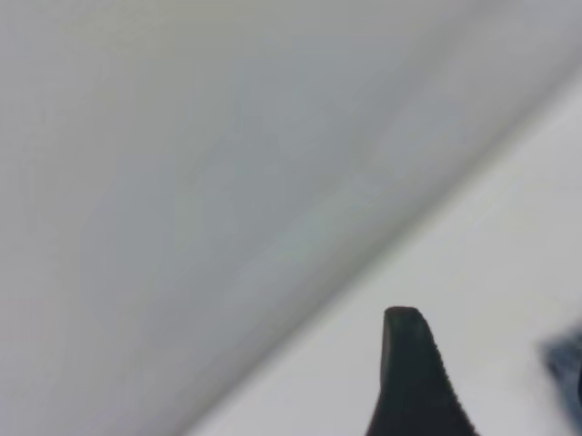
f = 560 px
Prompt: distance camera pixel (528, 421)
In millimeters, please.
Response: 330 mm

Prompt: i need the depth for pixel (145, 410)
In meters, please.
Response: 0.470 m

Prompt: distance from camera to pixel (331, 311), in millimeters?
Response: 426 mm

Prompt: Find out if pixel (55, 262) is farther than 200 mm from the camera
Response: Yes

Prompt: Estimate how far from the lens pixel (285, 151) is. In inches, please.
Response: 14.5 in

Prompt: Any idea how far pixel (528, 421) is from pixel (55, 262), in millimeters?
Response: 297 mm

